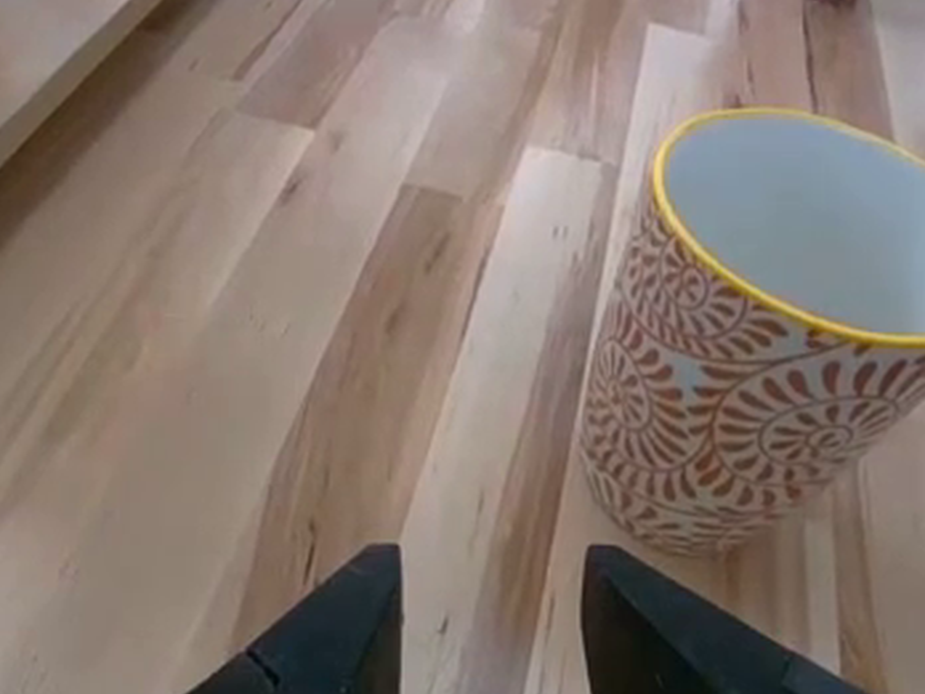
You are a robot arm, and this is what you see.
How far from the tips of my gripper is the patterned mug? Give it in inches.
Approx. 4.1 inches.

